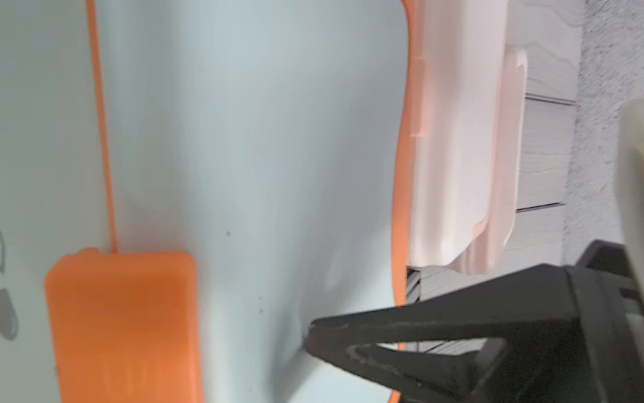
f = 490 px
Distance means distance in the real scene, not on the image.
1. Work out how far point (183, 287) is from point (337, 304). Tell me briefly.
About 8 cm apart.
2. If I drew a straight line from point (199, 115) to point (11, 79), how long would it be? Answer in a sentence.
It's about 6 cm.
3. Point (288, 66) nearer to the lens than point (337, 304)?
yes
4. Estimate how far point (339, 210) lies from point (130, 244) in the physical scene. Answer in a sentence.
I get 7 cm.
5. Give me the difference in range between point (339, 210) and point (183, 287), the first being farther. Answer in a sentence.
The gap is 6 cm.
